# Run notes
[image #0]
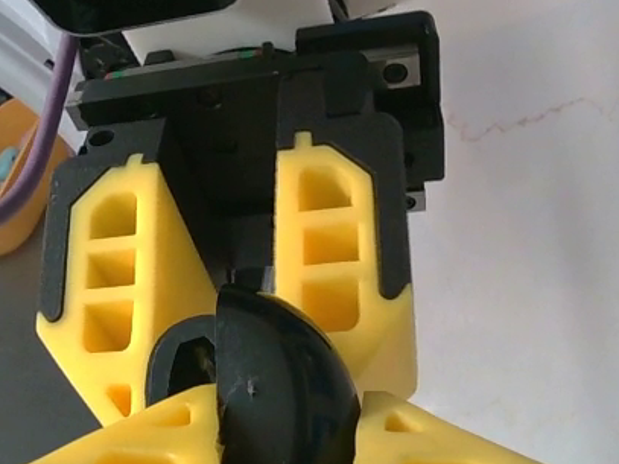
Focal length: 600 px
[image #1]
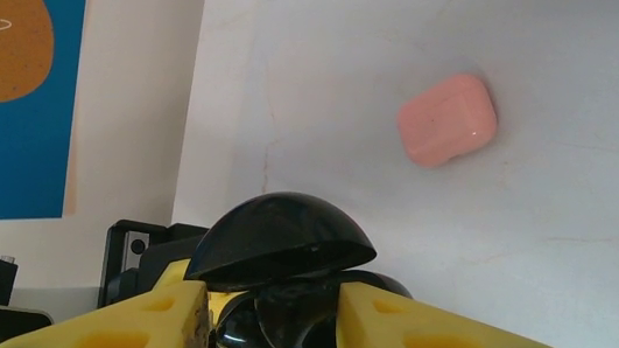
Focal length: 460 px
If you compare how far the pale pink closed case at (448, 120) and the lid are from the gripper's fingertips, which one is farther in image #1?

pale pink closed case

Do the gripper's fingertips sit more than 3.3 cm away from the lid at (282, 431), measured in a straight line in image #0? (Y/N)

N

